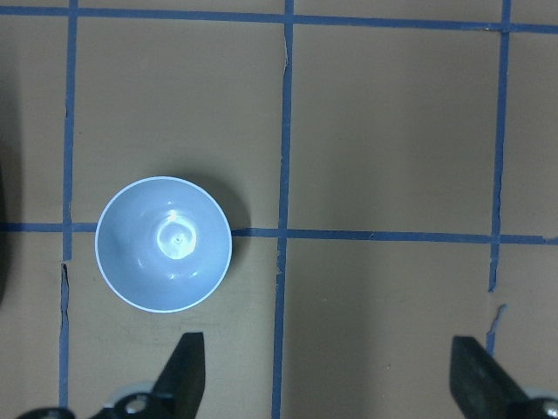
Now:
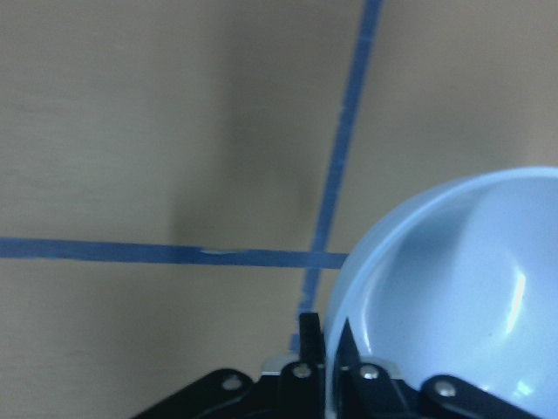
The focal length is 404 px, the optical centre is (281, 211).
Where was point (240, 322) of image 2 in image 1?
[267, 267]
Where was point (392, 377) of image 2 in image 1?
on the gripper
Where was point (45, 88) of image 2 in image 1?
[180, 162]
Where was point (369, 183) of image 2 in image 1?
[327, 191]
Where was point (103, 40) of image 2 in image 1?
[200, 141]
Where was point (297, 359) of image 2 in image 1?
on the gripper
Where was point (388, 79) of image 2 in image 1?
[329, 139]
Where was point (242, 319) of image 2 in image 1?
[268, 265]
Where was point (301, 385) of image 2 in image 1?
on the gripper
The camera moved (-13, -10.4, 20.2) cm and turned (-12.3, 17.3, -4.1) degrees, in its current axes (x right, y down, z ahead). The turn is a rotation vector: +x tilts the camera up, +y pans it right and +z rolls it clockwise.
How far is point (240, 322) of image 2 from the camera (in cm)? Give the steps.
Same point in image 1: (267, 267)
Lens distortion: small
With the camera's turn undone = (267, 267) rotated by (12.3, -17.3, 4.1) degrees = (139, 174)
Shift in y = 174 − 322 = -148 px
Pixels from centre = 174 − 211 = -37 px
Depth = (focal length × move down − pixels from centre × move ahead) / shift = (404 × (-10.4) − (-37) × 20.2) / (-148) = (-4201.6 − (-747.4)) / (-148) = -3454.2 / (-148) = 23.3 cm
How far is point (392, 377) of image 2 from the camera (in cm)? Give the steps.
Same point in image 1: it moves with the camera, so can't triangulate
Estimated depth ≈ 11.6 cm
